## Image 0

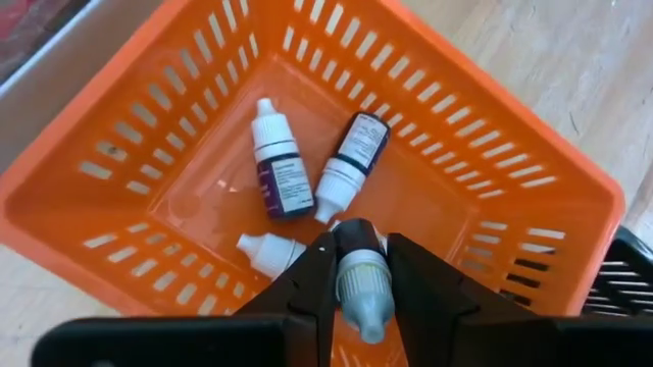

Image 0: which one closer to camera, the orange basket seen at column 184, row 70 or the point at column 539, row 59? The orange basket seen at column 184, row 70
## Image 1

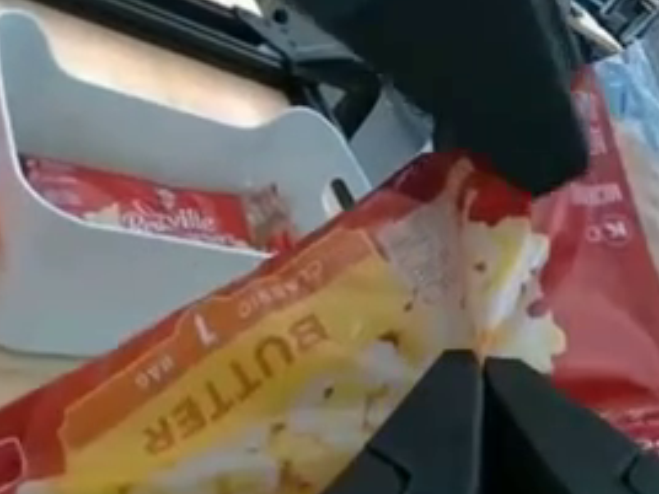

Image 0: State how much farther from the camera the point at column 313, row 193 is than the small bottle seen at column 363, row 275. Approx. 5.7 centimeters
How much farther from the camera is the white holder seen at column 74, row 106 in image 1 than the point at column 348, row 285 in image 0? 30.9 centimeters
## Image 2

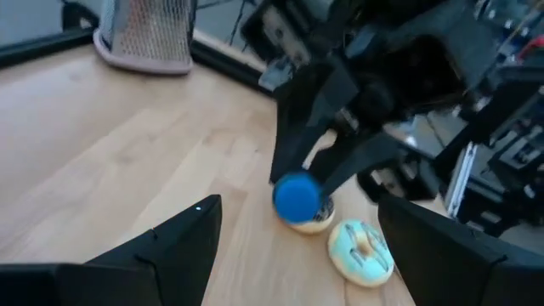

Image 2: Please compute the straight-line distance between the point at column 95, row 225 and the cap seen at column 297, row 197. Approx. 23.1 centimeters
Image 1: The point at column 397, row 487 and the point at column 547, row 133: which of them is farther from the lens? The point at column 547, row 133
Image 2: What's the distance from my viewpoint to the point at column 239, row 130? Approx. 45.3 centimeters
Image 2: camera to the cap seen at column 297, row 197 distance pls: Approx. 10.7 centimeters
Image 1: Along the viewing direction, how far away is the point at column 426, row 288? Approx. 12.0 centimeters
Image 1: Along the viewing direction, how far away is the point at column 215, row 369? Approx. 12.4 centimeters
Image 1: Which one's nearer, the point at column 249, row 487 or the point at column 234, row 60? The point at column 249, row 487
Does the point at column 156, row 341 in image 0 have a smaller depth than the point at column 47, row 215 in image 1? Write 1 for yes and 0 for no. 1
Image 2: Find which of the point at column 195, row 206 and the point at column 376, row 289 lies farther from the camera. The point at column 376, row 289
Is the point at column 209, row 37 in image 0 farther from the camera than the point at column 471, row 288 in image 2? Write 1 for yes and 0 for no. 1
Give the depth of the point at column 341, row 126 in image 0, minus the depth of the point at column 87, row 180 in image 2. -12.8 centimeters
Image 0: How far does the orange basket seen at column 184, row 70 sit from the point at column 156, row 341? Approx. 9.1 centimeters
